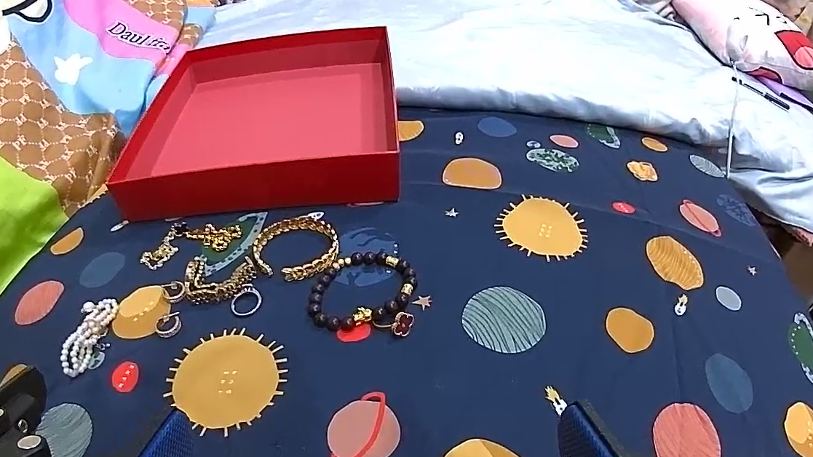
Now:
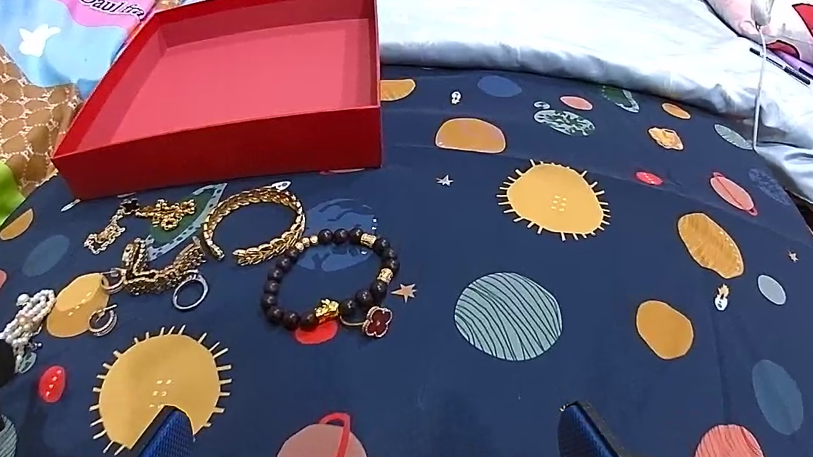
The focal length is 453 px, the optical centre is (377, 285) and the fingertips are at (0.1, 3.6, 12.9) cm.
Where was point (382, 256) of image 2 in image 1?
[404, 274]
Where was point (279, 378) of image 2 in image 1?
[326, 367]
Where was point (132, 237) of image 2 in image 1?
[189, 256]
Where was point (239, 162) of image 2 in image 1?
[276, 194]
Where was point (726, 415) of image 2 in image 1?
[681, 396]
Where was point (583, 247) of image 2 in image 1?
[564, 266]
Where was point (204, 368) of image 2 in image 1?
[264, 361]
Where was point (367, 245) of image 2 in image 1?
[391, 265]
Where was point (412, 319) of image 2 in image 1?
[429, 322]
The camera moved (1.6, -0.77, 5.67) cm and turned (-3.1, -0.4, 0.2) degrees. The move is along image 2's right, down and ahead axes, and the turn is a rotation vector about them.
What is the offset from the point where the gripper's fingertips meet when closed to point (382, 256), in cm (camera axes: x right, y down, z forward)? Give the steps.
In image 1: (404, 274)
Lens distortion: small
With the camera's turn undone = (404, 274) rotated by (3.1, 0.4, -0.2) degrees = (407, 249)
Shift in x = 407 - 382 = 25 px
Pixels from centre = 407 - 377 = 30 px
Depth = (focal length * move right - pixels from centre * move ahead) / shift = (453 * 1.6 - 30 * 5.67) / 25 = (724.8 - 170.1) / 25 = 554.7 / 25 = 22.2 cm
Right of the camera = (x - centre x) * depth / focal length = (382 - 377) * 22.2 / 453 = 0.2 cm
Down from the camera = (y - centre y) * depth / focal length = (256 - 285) * 22.2 / 453 = -1.4 cm
From the fingertips = (right, down, depth) - fingertips = (0.2, -1.4, 22.2) - (0.1, 3.6, 12.9) = (0.1, -5.0, 9.3) cm
Would the fingertips close on that exact spot? no
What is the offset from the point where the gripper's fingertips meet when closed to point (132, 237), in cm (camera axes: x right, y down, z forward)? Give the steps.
In image 1: (189, 256)
Lens distortion: too large to triangulate
Depth ≈ 25.2 cm
Right of the camera ≈ -15.3 cm
Down from the camera ≈ -3.0 cm
From the fingertips = (right, down, depth) - fingertips = (-15.3, -3.0, 25.2) - (0.1, 3.6, 12.9) = (-15.4, -6.6, 12.3) cm
Would the fingertips close on that exact spot? no
